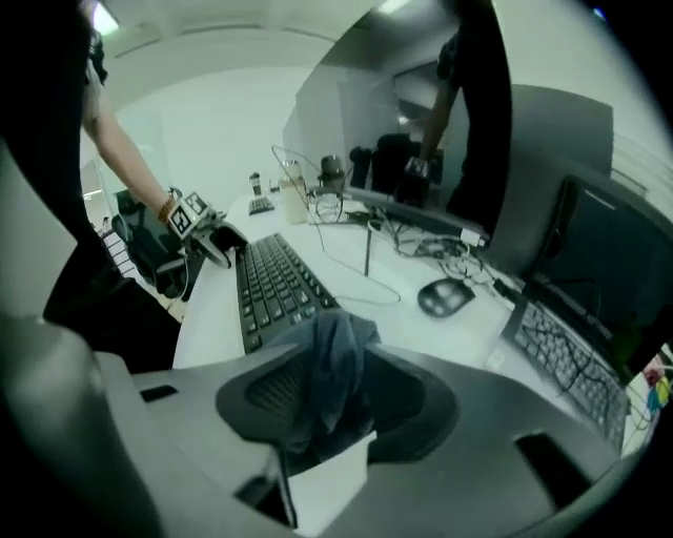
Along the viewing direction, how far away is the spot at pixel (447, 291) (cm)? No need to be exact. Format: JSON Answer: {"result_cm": 20}
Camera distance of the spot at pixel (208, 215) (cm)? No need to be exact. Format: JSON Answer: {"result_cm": 31}
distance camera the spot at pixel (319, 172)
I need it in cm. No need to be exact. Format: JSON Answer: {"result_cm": 50}
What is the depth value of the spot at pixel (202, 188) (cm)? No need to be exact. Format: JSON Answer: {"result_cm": 168}
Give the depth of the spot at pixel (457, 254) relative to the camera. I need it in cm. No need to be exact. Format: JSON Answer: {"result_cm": 29}
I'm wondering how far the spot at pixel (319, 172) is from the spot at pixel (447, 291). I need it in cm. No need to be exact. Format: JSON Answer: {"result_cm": 52}
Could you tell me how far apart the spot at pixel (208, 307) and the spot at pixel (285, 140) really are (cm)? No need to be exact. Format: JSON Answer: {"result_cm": 108}
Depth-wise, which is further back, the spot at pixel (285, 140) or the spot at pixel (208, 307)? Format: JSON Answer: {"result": "spot at pixel (285, 140)"}
